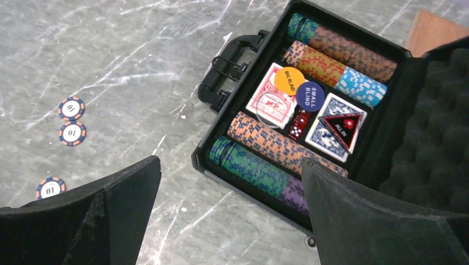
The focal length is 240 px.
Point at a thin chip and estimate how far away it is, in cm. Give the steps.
Position in the image: (72, 132)
Opposite edges: (59, 133), (86, 133)
Size in pixels = 86 - 59 = 27 px
True size ~ 4.1 cm
Distance = focal length * true size / size in pixels = 240 * 4.1 / 27 = 36.4 cm
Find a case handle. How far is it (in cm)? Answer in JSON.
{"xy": [225, 69], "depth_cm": 38.8}
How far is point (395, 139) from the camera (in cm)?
32.6
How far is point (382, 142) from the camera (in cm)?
32.7
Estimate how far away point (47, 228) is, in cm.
6.2
